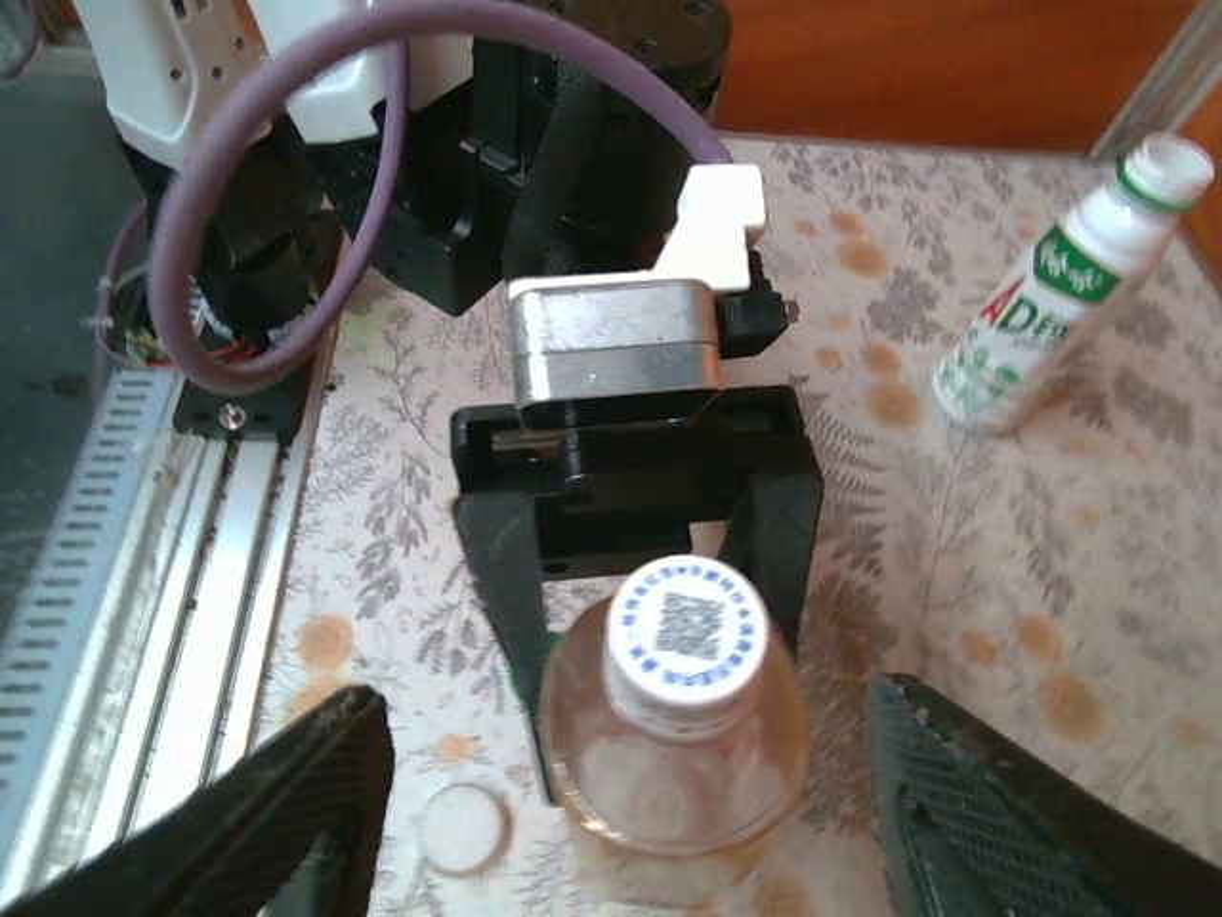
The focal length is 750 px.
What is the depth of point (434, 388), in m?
0.486
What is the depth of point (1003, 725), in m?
0.406
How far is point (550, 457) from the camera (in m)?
0.209
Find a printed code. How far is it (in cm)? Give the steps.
Pixel: (690, 625)
Opposite edges: (660, 620), (718, 632)
Span in pixels = √((718 − 660)² + (632 − 620)²) = 59 px
Real span ≈ 1.0 cm
Depth = focal length × real span / span in pixels = 750 × 1.0 / 59 = 12.7 cm
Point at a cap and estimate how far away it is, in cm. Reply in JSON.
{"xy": [1165, 172], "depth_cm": 35.8}
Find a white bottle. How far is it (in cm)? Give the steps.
Pixel: (1089, 266)
Opposite edges: (1033, 245), (1111, 315)
Span in pixels = √((1111 − 1033)² + (315 − 245)²) = 105 px
Real span ≈ 5.8 cm
Depth = focal length × real span / span in pixels = 750 × 5.8 / 105 = 41.4 cm
